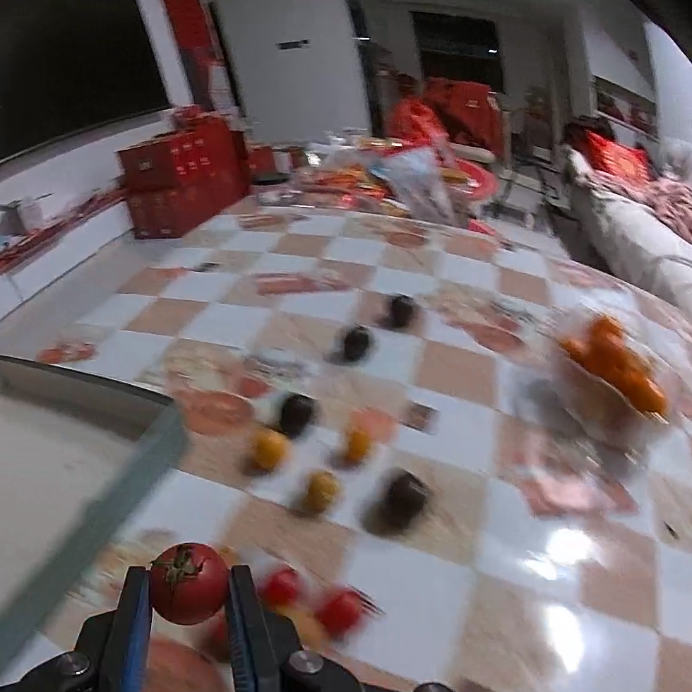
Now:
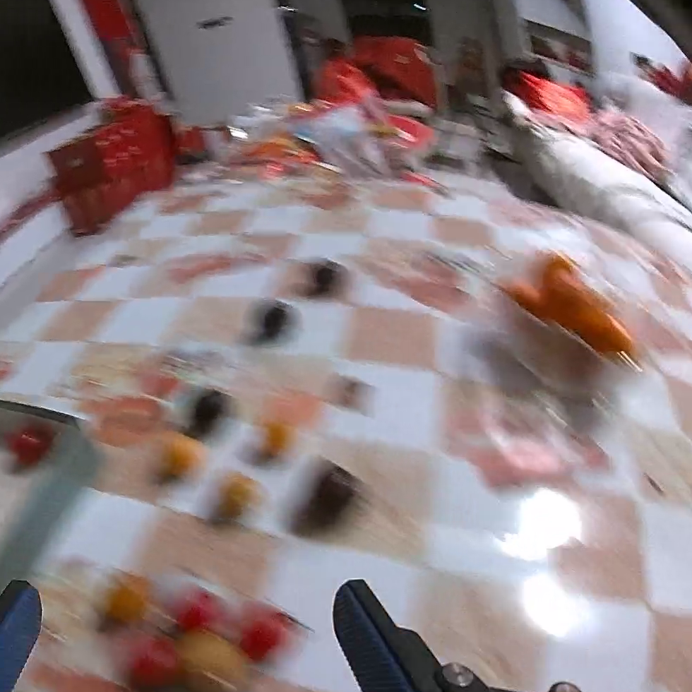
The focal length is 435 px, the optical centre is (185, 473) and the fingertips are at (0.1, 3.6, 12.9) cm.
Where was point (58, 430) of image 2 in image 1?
[157, 411]
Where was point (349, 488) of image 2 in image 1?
[425, 497]
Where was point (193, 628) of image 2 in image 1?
[278, 604]
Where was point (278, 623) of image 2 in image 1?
[358, 605]
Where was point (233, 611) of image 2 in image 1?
[316, 592]
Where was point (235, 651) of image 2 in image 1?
[317, 627]
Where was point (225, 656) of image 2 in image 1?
[308, 631]
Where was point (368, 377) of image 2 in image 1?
[435, 404]
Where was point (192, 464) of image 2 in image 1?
[278, 459]
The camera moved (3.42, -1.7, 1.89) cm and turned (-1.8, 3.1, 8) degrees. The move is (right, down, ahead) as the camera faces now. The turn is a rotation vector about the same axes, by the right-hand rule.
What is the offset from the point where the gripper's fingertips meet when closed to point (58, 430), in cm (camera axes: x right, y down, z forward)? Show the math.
Same point in image 1: (157, 411)
Lens distortion: small
Corrected for the turn = (157, 411) rotated by (1.8, -3.1, -8) degrees = (124, 403)
Disparity in x = 124 - 58 = 66 px
Pixels from centre = 124 - 185 = -61 px
Depth = (focal length * move right - pixels from centre * move ahead) / disparity = (435 * 3.42 - (-61) * 1.89) / 66 = (1487.7 - (-115.29)) / 66 = 1602.99 / 66 = 24.3 cm
Right of the camera ~ -7.4 cm
Down from the camera ~ -2.5 cm
Offset = (right, down, depth) - fingertips = (-7.4, -2.5, 24.3) - (0.1, 3.6, 12.9) = (-7.5, -6.1, 11.4) cm
Is that point where the fingertips would close? no
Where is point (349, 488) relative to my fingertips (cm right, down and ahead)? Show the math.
Same point in image 1: (425, 497)
Lens distortion: too large to triangulate
Estimated depth ~ 17.4 cm
Right of the camera ~ 6.9 cm
Down from the camera ~ 0.6 cm
Offset = (right, down, depth) - fingertips = (6.9, 0.6, 17.4) - (0.1, 3.6, 12.9) = (6.8, -3.0, 4.5) cm
Is that point where the fingertips would close? no
